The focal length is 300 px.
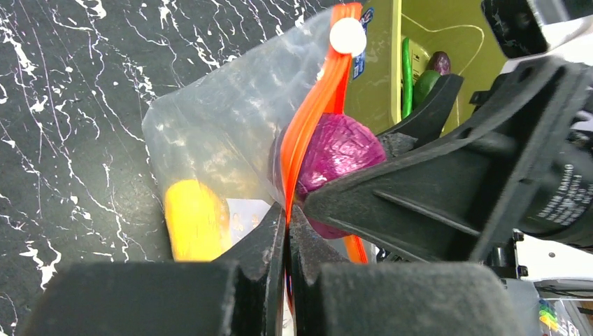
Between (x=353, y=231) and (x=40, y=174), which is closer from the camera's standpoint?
(x=353, y=231)

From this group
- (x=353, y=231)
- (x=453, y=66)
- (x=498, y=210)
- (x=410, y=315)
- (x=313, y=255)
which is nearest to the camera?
(x=410, y=315)

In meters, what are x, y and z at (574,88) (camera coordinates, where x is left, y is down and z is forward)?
(-0.108, -0.031, 0.114)

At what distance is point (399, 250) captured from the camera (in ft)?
0.477

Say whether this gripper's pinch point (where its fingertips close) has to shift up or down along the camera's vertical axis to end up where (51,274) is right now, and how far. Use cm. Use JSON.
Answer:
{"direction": "down", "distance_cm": 8.5}

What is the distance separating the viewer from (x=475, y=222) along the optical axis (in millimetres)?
135

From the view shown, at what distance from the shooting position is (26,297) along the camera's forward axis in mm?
287

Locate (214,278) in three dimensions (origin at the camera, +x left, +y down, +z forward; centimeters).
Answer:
(0.9, 1.2, 3.4)

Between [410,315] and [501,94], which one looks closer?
[410,315]

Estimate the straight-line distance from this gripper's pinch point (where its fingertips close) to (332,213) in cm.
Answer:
2.3

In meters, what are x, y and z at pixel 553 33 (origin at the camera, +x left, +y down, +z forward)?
(-0.134, -0.070, 0.153)

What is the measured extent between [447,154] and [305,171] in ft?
0.219

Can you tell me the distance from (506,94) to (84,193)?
37.9cm

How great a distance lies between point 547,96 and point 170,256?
14.21 inches

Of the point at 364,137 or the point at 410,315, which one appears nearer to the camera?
the point at 410,315

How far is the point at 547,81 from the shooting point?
11.6cm

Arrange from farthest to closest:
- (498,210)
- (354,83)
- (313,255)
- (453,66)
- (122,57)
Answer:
(453,66) → (354,83) → (122,57) → (498,210) → (313,255)

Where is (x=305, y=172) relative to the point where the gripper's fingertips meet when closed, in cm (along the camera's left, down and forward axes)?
(-1.0, -1.8, 0.5)

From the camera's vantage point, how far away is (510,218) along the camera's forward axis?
5.11 inches

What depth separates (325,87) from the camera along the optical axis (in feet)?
0.422

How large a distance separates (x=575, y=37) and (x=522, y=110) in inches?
2.45

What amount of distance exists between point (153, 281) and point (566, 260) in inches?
20.28

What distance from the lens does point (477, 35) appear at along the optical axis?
0.560m

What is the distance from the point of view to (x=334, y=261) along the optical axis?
0.078 meters

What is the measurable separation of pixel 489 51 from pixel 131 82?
60.1 centimetres

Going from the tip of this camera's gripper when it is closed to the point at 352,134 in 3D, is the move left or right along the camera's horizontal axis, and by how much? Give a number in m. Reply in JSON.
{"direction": "right", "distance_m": 0.034}

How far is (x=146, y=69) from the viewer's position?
1.271ft
